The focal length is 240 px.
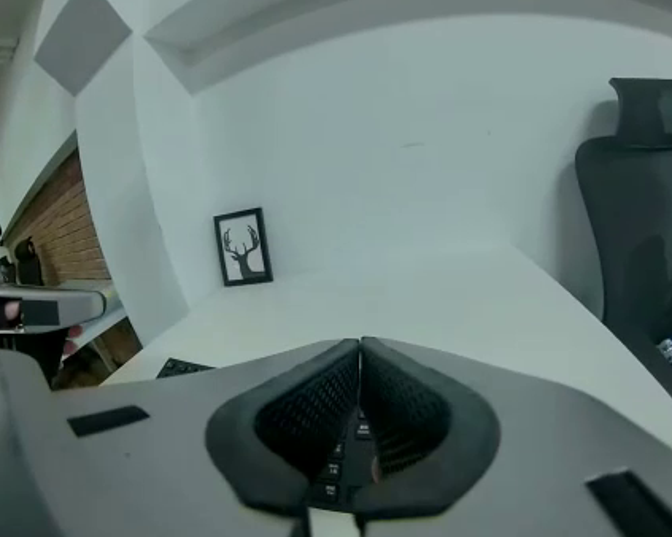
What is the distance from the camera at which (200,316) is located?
0.54 m

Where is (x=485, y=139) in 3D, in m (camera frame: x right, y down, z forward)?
(0.328, -0.275, 0.413)

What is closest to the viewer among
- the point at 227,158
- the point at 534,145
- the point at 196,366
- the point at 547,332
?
the point at 547,332

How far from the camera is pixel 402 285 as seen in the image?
48.9 cm

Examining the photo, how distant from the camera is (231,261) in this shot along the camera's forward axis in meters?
0.66

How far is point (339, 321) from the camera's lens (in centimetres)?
43.1

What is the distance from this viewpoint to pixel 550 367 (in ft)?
0.72

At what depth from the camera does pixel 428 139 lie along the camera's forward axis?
0.45 meters

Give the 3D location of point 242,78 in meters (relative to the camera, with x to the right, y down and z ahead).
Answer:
(-0.261, -0.475, 0.486)

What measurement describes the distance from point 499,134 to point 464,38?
9.27 inches

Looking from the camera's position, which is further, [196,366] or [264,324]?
[264,324]

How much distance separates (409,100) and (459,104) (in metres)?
0.12

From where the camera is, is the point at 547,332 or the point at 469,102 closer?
the point at 547,332

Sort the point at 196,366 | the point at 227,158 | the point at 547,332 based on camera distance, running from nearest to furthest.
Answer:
the point at 547,332
the point at 196,366
the point at 227,158

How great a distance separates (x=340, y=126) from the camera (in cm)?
48.4

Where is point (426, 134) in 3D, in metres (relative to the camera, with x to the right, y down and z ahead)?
(0.196, -0.289, 0.444)

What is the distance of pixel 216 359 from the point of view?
1.273ft

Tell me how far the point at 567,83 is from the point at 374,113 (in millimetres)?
484

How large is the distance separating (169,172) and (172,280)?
26.4 centimetres

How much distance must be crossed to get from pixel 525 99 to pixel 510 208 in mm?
260

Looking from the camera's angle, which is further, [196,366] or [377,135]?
[377,135]

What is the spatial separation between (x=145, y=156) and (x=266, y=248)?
374 millimetres

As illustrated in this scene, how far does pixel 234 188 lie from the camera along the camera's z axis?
61.6cm
